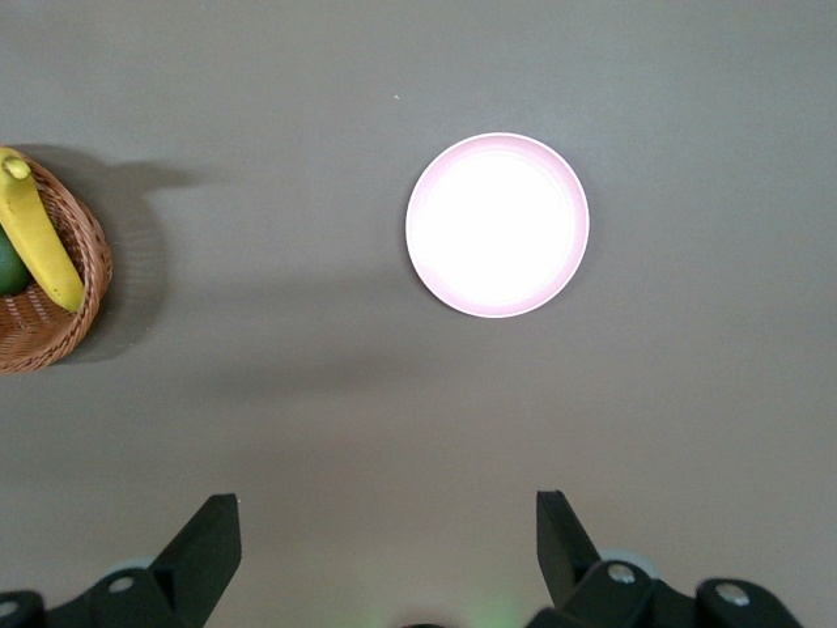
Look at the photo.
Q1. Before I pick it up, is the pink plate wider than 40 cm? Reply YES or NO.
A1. NO

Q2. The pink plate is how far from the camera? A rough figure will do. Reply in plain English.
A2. The pink plate sits about 56 cm away.

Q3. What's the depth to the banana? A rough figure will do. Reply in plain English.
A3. 51 cm or so.

